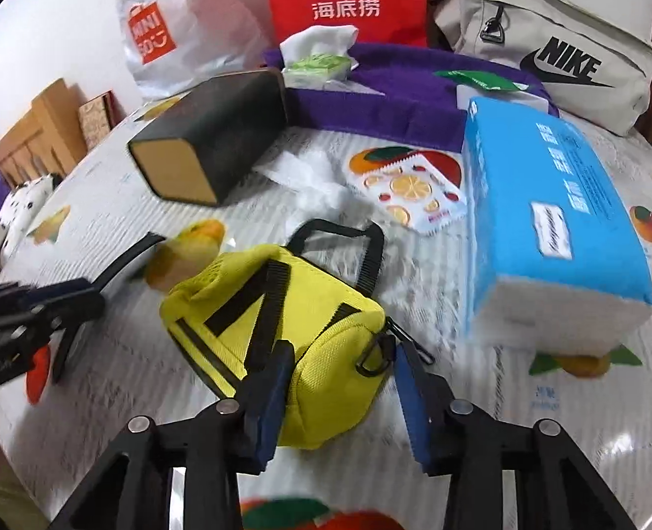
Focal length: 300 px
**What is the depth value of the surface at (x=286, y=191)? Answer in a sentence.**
It's about 0.207 meters away.

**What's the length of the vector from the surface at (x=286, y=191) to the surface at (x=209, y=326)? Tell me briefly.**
About 0.111 meters apart.

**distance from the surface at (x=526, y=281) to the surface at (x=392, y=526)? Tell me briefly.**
Straight line: 0.106 meters.

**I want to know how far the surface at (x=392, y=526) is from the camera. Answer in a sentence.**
That's 0.084 meters.

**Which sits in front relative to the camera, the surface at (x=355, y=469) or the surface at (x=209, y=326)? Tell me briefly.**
Closer: the surface at (x=355, y=469)

